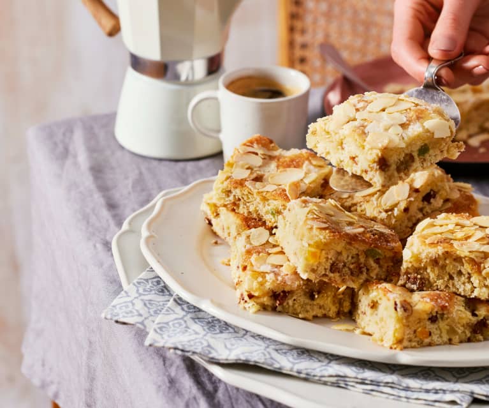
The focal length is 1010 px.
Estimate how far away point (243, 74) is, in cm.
71.4
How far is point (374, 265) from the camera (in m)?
0.56
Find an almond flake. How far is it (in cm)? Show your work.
Pixel: (286, 176)
Opposite edges: (268, 179), (303, 172)
Size in pixels = sqrt((303 - 268)**2 + (179 - 172)**2) = 36 px
True size ~ 2.1 cm
Depth = focal length * true size / size in pixels = 1010 * 2.1 / 36 = 58.9 cm
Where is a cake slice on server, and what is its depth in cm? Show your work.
Pixel: (384, 136)
Opposite edges: (306, 136), (461, 142)
Size in pixels = sqrt((461 - 306)**2 + (142 - 136)**2) = 155 px
True size ~ 8.5 cm
Depth = focal length * true size / size in pixels = 1010 * 8.5 / 155 = 55.4 cm
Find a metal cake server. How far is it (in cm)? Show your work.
Pixel: (420, 93)
Opposite edges: (340, 190), (462, 53)
Size in pixels = sqrt((462 - 340)**2 + (190 - 53)**2) = 183 px
True size ~ 11.2 cm
Depth = focal length * true size / size in pixels = 1010 * 11.2 / 183 = 61.8 cm
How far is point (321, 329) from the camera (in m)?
0.54
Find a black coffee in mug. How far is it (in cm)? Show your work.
Pixel: (259, 88)
Opposite edges: (227, 85), (296, 92)
Size in pixels = sqrt((296 - 227)**2 + (92 - 85)**2) = 69 px
True size ~ 4.9 cm
Depth = focal length * true size / size in pixels = 1010 * 4.9 / 69 = 71.7 cm
